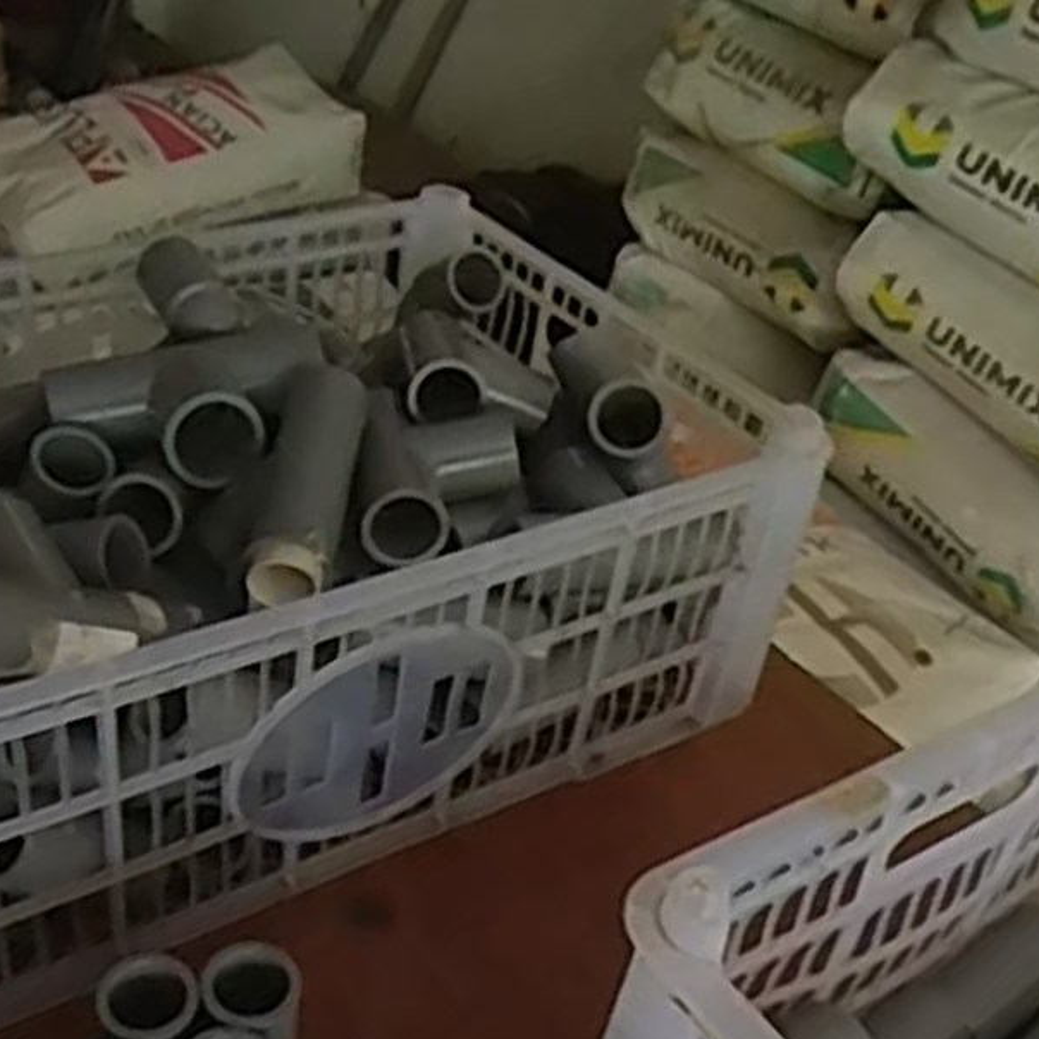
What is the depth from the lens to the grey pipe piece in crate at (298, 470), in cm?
49.4
